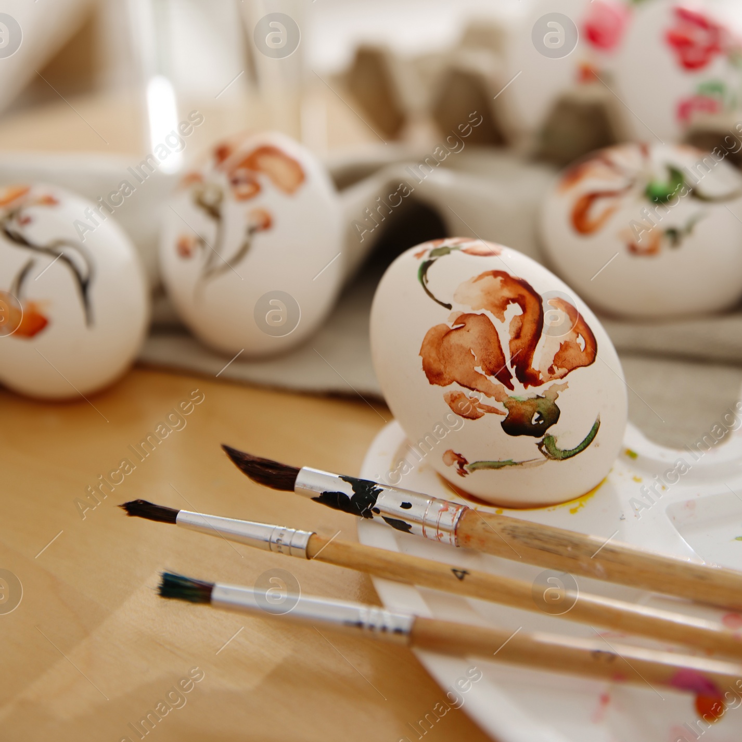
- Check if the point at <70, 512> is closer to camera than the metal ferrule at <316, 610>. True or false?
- false
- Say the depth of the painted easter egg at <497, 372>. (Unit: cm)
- ~25.0 cm
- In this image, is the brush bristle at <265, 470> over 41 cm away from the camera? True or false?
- false
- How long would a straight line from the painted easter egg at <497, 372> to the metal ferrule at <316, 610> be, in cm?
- ~5.3 cm
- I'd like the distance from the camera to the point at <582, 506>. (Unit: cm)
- ~25.7 cm
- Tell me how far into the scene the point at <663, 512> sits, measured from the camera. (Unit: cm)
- ~25.7 cm
